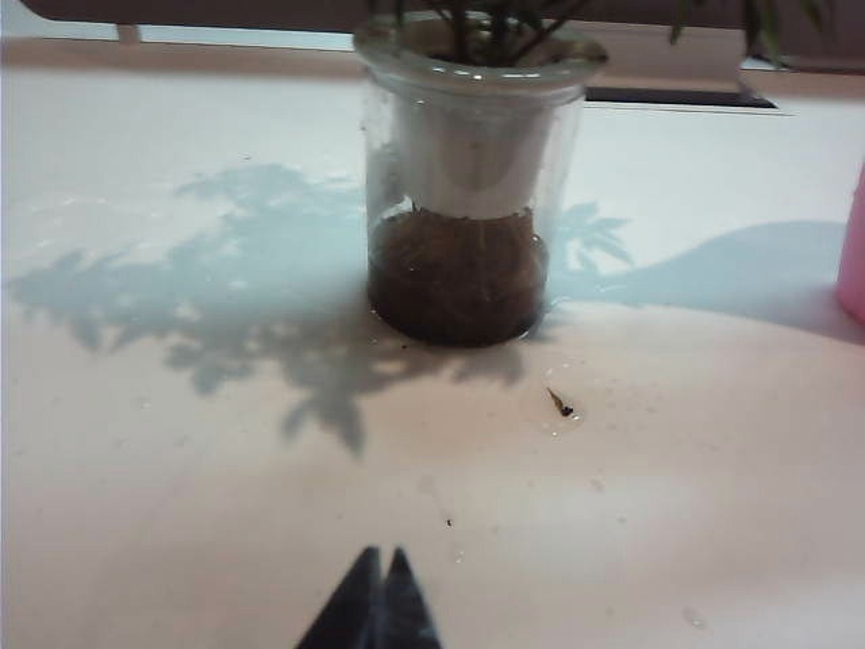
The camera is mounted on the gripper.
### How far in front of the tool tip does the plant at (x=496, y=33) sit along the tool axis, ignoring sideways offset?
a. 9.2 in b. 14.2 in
a. 9.2 in

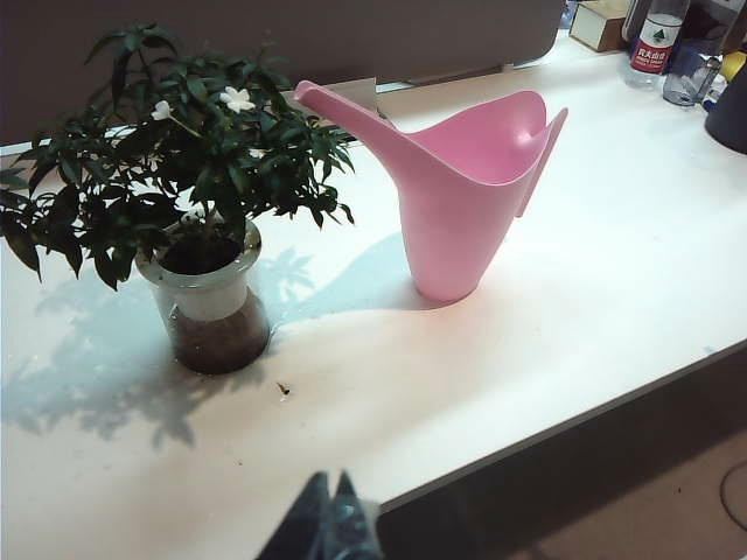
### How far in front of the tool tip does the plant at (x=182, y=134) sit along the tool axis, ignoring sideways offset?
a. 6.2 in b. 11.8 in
b. 11.8 in

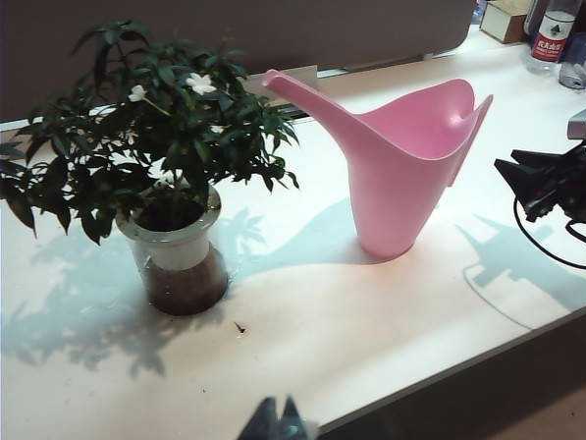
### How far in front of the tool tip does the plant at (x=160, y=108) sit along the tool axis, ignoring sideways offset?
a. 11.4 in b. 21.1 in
a. 11.4 in

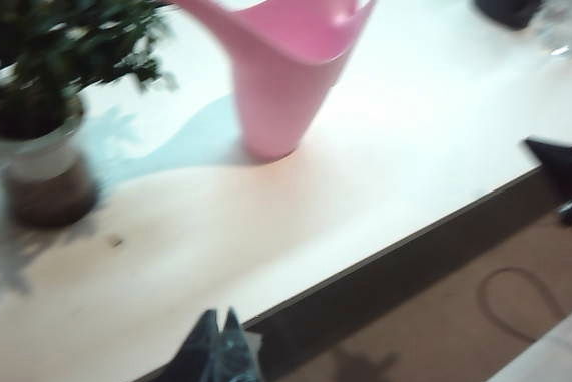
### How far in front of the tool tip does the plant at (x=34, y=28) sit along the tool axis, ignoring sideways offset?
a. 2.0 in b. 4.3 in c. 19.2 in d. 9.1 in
d. 9.1 in

